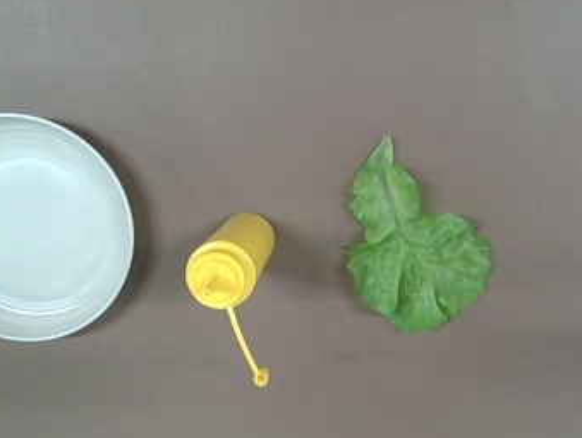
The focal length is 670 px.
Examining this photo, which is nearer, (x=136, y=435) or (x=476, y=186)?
(x=476, y=186)

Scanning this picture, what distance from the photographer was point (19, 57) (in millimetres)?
584

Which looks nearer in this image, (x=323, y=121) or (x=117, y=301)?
(x=323, y=121)

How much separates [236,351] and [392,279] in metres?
0.160

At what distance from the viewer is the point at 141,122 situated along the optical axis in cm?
58.4

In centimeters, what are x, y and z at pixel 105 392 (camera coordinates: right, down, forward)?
(-17.2, 16.2, 63.1)

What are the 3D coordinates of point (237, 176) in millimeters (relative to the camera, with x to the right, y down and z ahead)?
(-45, -37, 585)

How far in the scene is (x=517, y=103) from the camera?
21.75 inches

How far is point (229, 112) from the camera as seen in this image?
576 mm

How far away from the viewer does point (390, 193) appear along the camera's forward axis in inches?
22.01

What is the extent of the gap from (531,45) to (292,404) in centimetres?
38.2

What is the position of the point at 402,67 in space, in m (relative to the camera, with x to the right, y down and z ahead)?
(0.095, -0.127, 0.556)

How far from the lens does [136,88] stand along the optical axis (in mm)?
579

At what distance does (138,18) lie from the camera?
1.867ft

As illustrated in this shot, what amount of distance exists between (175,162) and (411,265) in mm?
223

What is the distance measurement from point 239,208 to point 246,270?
147 millimetres

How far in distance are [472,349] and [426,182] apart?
6.28 inches

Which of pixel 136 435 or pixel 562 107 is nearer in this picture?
pixel 562 107

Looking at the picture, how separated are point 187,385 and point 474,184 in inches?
12.56

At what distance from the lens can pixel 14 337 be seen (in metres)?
0.602

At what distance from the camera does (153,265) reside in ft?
1.985
